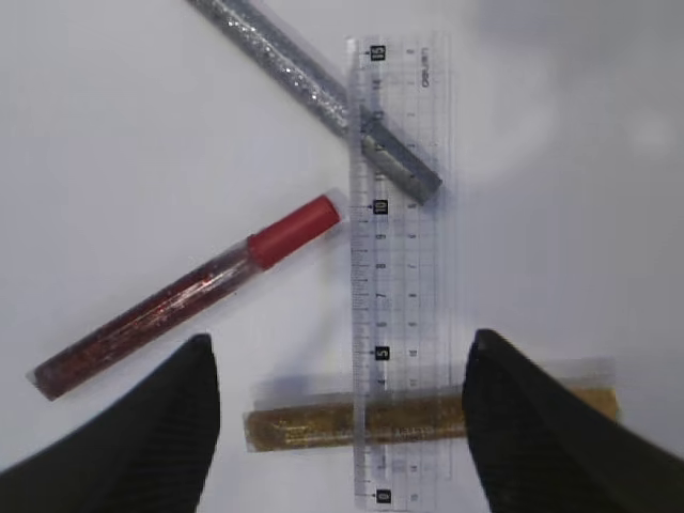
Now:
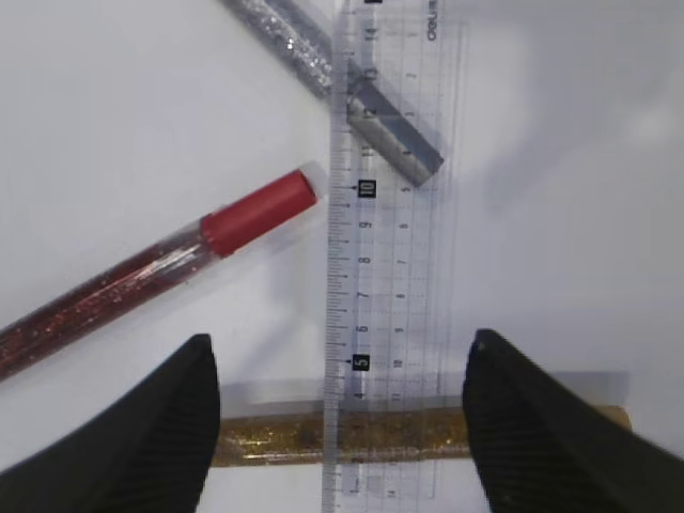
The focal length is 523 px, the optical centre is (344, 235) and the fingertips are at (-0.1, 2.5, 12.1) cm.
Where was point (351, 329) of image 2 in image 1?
[372, 325]
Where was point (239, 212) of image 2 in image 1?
[277, 231]
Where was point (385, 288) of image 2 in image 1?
[399, 289]
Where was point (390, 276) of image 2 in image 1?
[403, 278]
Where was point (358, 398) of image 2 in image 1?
[381, 384]
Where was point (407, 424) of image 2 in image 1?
[424, 407]
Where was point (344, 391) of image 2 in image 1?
[369, 378]
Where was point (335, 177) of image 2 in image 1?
[354, 199]
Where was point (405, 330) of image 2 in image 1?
[418, 324]
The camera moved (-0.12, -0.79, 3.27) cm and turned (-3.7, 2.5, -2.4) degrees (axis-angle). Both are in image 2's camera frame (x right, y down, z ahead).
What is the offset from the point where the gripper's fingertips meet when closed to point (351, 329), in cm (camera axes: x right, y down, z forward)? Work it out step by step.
Same point in image 1: (372, 325)
Lens distortion: small
With the camera's turn undone = (372, 325) rotated by (3.7, -2.5, 2.4) degrees = (346, 291)
Parallax in y = 291 - 329 = -38 px
Pixels from centre = 291 - 235 = 56 px
Depth = (focal length * move down - pixels from centre * move ahead) / parallax = (523 * (-0.79) - 56 * 3.27) / (-38) = (-413.17 - 183.12) / (-38) = -596.29 / (-38) = 15.7 cm
Right of the camera = (x - centre x) * depth / focal length = (351 - 344) * 15.7 / 523 = 0.2 cm
Down from the camera = (y - centre y) * depth / focal length = (329 - 235) * 15.7 / 523 = 2.8 cm
From the fingertips = (right, down, depth) - fingertips = (0.2, 2.8, 15.7) - (-0.1, 2.5, 12.1) = (0.3, 0.3, 3.6) cm
Between the fingers? no
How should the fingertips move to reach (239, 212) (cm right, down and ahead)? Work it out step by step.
Same point in image 1: (277, 231)
Lens distortion: small
With the camera's turn undone = (277, 231) rotated by (3.7, -2.5, 2.4) degrees = (254, 194)
Parallax in y = 194 - 212 = -18 px
Pixels from centre = 194 - 235 = -41 px
Depth = (focal length * move down - pixels from centre * move ahead) / parallax = (523 * (-0.79) - (-41) * 3.27) / (-18) = (-413.17 - (-134.07)) / (-18) = -279.1 / (-18) = 15.5 cm
Right of the camera = (x - centre x) * depth / focal length = (239 - 344) * 15.5 / 523 = -3.1 cm
Down from the camera = (y - centre y) * depth / focal length = (212 - 235) * 15.5 / 523 = -0.7 cm
From the fingertips = (right, down, depth) - fingertips = (-3.1, -0.7, 15.5) - (-0.1, 2.5, 12.1) = (-3.0, -3.2, 3.4) cm
Between the fingers? no
